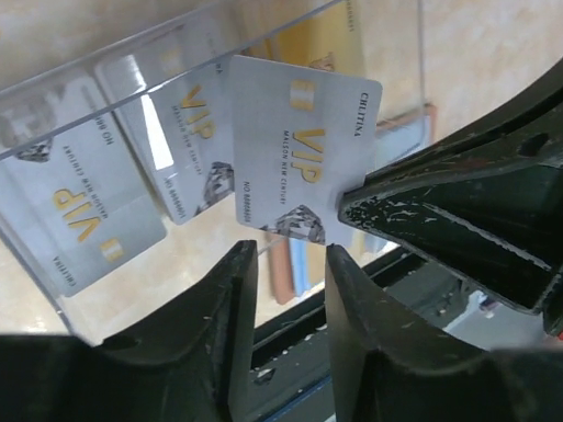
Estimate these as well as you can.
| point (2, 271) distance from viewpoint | 21 cm. |
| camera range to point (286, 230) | 21 cm. |
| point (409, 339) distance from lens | 8 cm. |
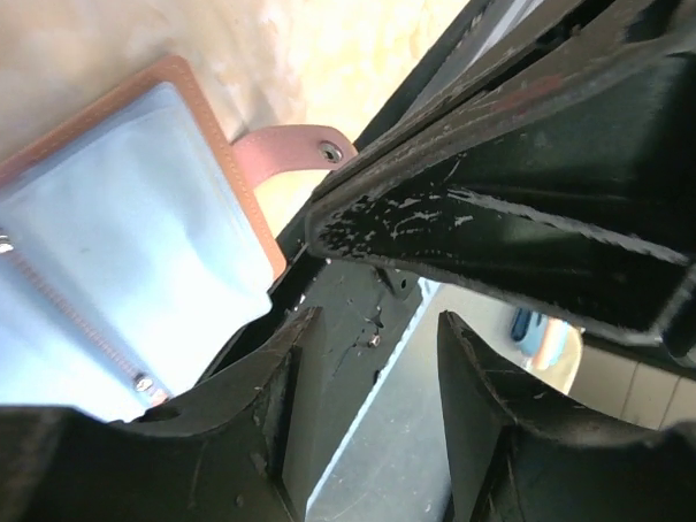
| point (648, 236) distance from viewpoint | 9 cm. |
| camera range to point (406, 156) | 10 cm. |
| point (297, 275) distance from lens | 26 cm. |
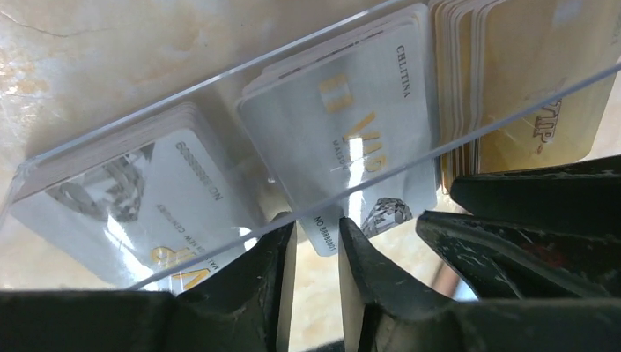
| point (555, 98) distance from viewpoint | 13 cm. |
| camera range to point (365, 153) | 13 cm. |
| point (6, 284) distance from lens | 14 cm. |
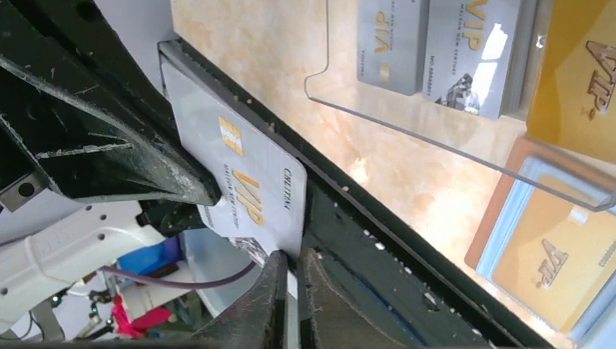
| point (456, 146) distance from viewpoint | 29 cm. |
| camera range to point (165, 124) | 15 cm. |
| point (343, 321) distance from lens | 8 cm. |
